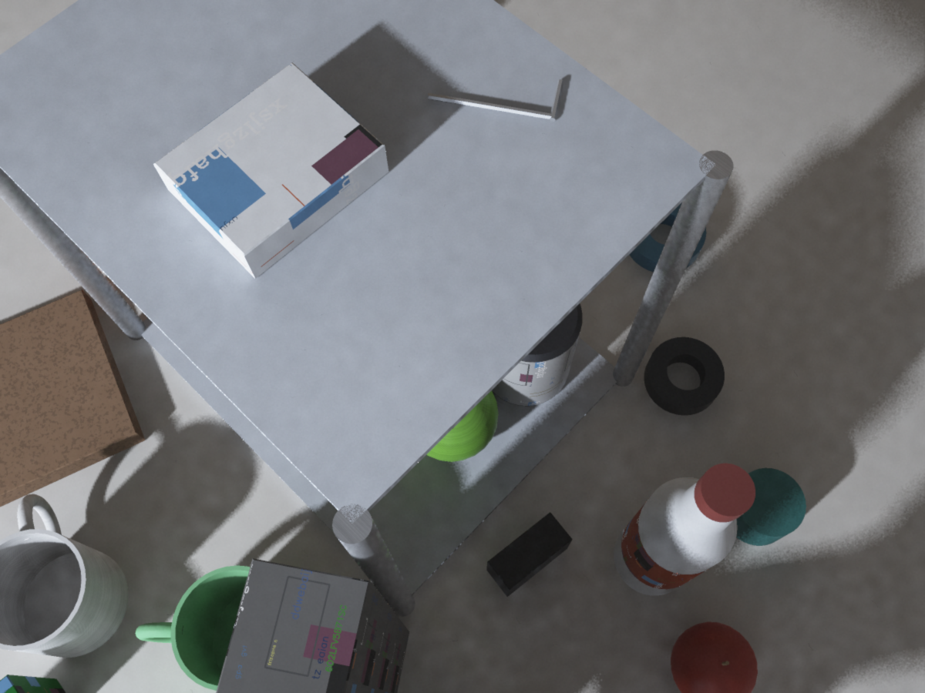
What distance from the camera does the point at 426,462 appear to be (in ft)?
2.424

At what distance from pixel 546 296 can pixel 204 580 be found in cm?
33.1

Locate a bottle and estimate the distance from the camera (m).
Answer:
[683, 530], 0.550 m

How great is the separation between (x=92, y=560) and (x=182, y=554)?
7.8 centimetres

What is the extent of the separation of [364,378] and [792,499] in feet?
1.337

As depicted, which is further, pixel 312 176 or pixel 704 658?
pixel 704 658

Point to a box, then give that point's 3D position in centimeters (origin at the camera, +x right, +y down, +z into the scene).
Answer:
(528, 554), at (4.9, 15.5, 67.2)

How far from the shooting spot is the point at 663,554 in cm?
57.6

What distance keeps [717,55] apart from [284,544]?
625 mm

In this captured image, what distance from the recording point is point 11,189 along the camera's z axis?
566 millimetres

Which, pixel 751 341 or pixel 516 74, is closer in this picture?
pixel 516 74

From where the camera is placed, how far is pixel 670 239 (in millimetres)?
544

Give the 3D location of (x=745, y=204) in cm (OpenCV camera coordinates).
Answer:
(26.1, -13.2, 83.4)

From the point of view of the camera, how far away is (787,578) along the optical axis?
2.317 ft

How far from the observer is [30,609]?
27.55 inches

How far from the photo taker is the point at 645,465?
0.742 meters

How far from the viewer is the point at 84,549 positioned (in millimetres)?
657

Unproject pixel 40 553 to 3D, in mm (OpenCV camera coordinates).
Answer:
(-322, 158, 689)

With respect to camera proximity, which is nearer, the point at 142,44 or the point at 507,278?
the point at 507,278
